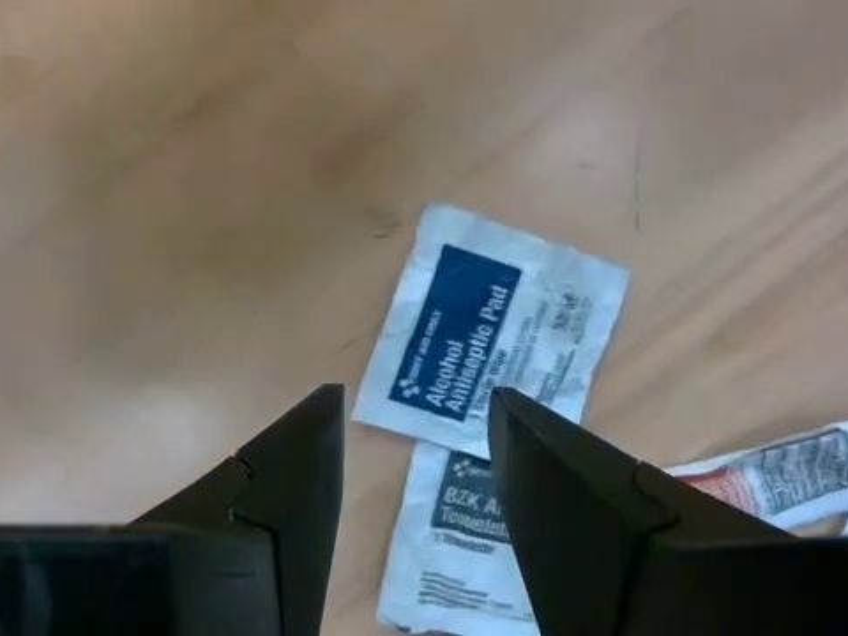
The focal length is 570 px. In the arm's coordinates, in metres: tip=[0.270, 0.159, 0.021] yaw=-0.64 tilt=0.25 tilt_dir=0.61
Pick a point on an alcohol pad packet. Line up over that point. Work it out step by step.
Alcohol pad packet: pixel (492, 336)
Spot straight below the gripper: (403, 395)
Gap right in the picture: about 0.020 m
Gap up in the picture: about 0.014 m
Picture right, in the arm's axes = (cos(yaw), sin(yaw)) = (cos(-0.64), sin(-0.64)) = (0.802, -0.597)
Picture up, in the arm's axes = (-sin(yaw), cos(yaw)) = (0.597, 0.802)
Move = gap right * picture right + gap up * picture up = 0.020 * (0.802, -0.597) + 0.014 * (0.597, 0.802) = (0.024, -0.001) m
Goal = tip + move = (0.270, 0.159) + (0.024, -0.001) = (0.294, 0.158) m
Distance to move = sqrt(0.024^2 + (-0.001)^2) = 0.024 m
Lined up to begin with (within 0.02 m)? 0.024 >= 0.02, so no
